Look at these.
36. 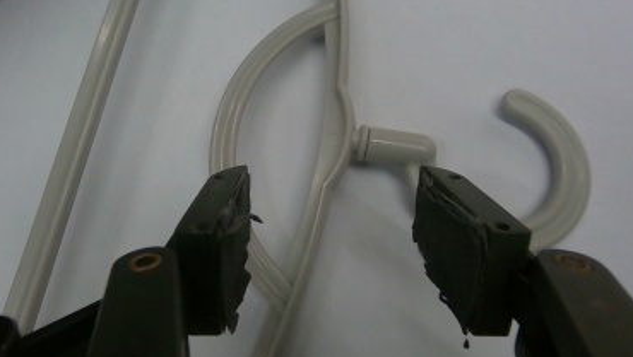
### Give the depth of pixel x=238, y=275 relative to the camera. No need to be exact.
approximately 82 mm

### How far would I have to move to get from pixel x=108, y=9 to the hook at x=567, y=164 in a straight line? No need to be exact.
approximately 207 mm

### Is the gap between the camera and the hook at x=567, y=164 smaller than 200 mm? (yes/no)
yes

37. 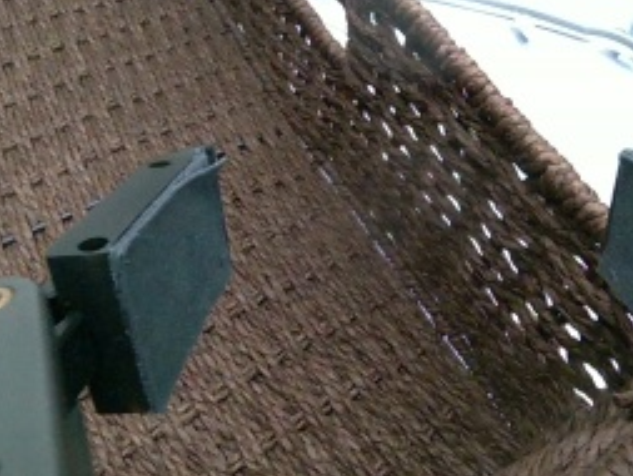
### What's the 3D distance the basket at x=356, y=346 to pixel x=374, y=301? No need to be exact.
approximately 21 mm

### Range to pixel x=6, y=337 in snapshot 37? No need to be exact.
approximately 69 mm

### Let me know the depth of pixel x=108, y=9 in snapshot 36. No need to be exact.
approximately 172 mm

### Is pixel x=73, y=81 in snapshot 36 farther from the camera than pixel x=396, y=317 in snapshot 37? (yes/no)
no

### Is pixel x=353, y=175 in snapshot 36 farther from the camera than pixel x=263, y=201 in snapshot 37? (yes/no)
no

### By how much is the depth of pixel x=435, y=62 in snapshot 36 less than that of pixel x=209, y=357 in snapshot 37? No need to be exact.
67 mm

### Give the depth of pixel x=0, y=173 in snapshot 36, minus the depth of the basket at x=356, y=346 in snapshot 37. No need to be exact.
-67 mm

